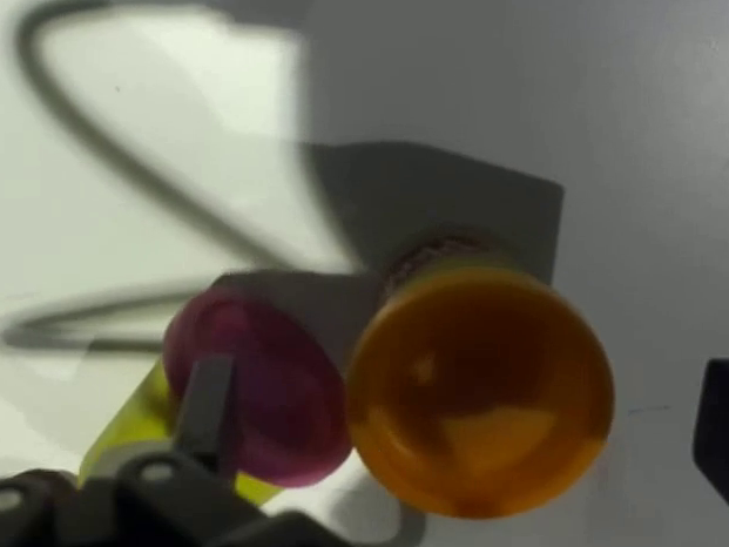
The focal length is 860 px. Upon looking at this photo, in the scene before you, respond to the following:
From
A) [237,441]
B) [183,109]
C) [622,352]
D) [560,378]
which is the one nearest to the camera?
[237,441]

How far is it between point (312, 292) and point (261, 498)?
5.3cm

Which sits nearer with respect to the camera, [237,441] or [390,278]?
[237,441]

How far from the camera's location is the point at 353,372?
0.550ft

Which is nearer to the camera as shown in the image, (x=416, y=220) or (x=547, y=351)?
(x=547, y=351)

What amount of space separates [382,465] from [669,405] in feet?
0.31

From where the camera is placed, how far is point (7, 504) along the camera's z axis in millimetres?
103

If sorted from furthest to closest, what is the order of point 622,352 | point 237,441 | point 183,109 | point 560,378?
point 622,352 → point 183,109 → point 560,378 → point 237,441

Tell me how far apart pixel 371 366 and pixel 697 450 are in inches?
2.46

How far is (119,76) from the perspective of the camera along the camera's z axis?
199 millimetres

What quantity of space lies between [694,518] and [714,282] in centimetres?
7.1

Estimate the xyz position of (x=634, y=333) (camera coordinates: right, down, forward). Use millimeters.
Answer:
(68, 15, 224)

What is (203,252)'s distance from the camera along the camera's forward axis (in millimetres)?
217

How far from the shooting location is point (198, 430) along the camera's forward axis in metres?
0.13

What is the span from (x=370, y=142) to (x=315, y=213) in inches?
0.88

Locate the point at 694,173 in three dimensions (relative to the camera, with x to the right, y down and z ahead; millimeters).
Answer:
(77, -24, 208)

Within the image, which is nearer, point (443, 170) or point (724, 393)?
point (724, 393)

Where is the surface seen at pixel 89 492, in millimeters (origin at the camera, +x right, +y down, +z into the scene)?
(-38, 30, 117)

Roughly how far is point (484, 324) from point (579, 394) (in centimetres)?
2.4

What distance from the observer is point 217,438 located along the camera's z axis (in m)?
0.13

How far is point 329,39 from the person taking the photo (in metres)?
0.20

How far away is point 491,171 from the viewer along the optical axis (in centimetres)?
20.9

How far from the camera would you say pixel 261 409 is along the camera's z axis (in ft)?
0.63
